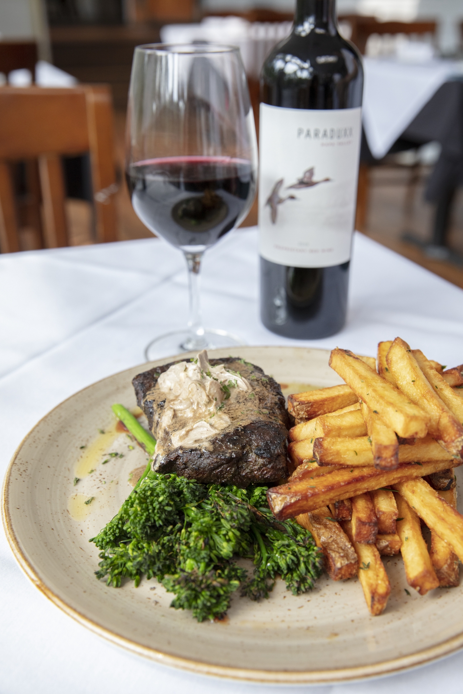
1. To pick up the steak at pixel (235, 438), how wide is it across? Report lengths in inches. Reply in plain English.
Looks like 3.4 inches.
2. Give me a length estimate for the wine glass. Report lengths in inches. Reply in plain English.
About 8.3 inches.
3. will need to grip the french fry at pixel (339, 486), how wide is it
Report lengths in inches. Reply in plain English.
0.6 inches
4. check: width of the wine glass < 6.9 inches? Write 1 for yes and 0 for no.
1
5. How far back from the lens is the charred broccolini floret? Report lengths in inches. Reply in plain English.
I'd say 16.5 inches.
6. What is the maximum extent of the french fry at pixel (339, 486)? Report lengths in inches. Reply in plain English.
Approximately 4.0 inches.
